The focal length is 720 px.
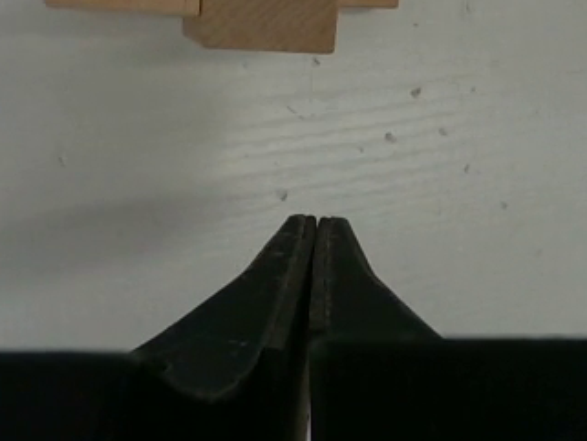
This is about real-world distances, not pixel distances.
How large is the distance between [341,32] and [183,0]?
0.069m

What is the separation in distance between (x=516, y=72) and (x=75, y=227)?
0.140 metres

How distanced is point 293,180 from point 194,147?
31mm

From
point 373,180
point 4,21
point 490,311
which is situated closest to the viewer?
point 4,21

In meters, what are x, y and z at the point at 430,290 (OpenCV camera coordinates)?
(0.046, 0.023, 0.236)

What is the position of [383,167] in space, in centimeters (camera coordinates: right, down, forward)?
(2.8, -1.6, 21.7)

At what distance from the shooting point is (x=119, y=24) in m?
0.182

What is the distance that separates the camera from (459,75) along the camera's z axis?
0.705 ft

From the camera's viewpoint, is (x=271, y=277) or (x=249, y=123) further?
(x=249, y=123)

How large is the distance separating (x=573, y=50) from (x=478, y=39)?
0.037m

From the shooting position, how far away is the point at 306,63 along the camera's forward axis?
0.655 ft

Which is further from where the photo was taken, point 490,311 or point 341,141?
point 490,311

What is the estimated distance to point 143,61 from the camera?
0.614ft

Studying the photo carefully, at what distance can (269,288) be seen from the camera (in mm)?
105

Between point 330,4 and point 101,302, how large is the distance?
107 millimetres

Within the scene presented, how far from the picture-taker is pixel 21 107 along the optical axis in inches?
7.18

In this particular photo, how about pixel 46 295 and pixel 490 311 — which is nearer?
pixel 46 295

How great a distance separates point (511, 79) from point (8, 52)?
14.6cm

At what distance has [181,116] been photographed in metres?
0.195

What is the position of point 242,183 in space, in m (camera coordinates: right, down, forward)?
(-0.014, -0.011, 0.206)

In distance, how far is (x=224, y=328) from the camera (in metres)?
0.090

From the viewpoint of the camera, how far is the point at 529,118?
0.227 meters

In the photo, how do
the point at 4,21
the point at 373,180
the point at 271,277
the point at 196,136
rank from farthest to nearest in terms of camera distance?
the point at 373,180 → the point at 196,136 → the point at 4,21 → the point at 271,277
